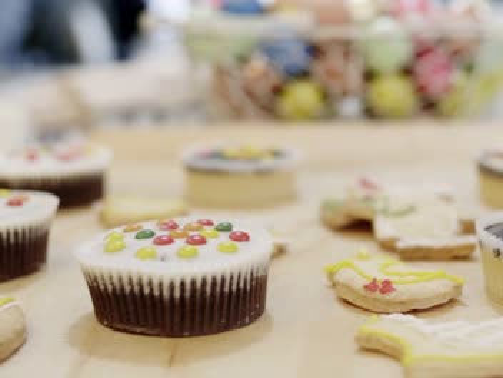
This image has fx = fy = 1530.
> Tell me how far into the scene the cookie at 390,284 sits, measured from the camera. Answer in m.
I'd say 0.572 m.
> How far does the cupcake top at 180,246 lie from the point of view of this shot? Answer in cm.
That's 55.5 cm.
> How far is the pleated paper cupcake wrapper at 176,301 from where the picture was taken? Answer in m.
About 0.541 m from the camera.
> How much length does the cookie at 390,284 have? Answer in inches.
It comes to about 2.0 in.
